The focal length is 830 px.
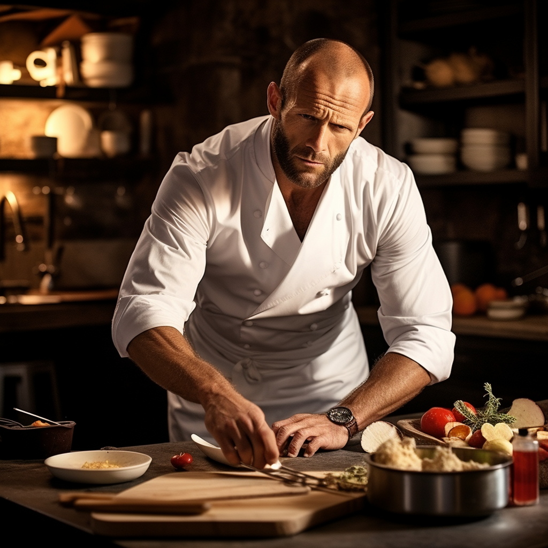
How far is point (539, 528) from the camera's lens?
113 centimetres

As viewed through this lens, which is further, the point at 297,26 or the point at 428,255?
the point at 297,26

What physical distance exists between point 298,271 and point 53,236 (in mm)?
2638

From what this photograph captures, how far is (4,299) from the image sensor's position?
13.0ft

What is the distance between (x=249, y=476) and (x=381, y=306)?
833 mm

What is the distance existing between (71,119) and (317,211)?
2.69 m

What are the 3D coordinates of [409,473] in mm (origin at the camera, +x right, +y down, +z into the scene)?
(183, 270, 1128)

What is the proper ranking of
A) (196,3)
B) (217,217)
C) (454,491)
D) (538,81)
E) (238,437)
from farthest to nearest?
(196,3) → (538,81) → (217,217) → (238,437) → (454,491)

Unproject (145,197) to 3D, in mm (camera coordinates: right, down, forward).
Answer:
(-712, -427, 4629)

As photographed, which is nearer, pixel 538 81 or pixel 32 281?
pixel 538 81

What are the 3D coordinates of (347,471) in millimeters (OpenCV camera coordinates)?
(116, 311, 1314)

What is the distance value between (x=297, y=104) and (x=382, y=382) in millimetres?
628

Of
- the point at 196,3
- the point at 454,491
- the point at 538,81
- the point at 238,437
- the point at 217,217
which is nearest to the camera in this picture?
the point at 454,491

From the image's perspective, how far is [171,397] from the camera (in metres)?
2.23

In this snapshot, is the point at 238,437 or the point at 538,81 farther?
the point at 538,81

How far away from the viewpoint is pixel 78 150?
430 centimetres

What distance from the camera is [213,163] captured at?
200cm

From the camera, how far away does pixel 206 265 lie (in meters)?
2.07

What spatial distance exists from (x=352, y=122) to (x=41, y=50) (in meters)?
3.21

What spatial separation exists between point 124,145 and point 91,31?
751 millimetres

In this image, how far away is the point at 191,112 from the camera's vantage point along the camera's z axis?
425 centimetres

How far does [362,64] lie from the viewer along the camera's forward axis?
6.12ft

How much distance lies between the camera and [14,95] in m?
4.05
